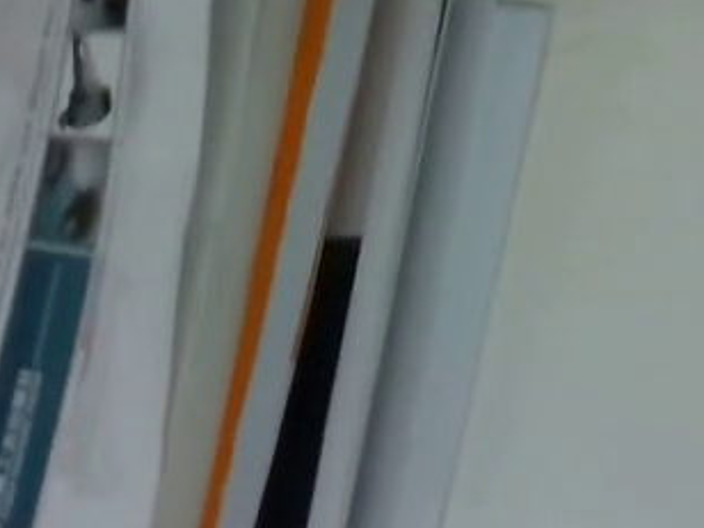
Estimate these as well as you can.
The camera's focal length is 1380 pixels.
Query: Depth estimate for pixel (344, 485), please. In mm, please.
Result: about 328 millimetres
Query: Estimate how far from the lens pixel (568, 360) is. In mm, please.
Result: about 326 millimetres
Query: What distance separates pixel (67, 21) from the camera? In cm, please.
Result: about 32.8 centimetres
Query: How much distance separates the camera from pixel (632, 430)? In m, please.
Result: about 0.314 metres
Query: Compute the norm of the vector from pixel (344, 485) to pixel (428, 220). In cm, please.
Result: about 7.0 centimetres
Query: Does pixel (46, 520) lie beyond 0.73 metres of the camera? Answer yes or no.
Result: no
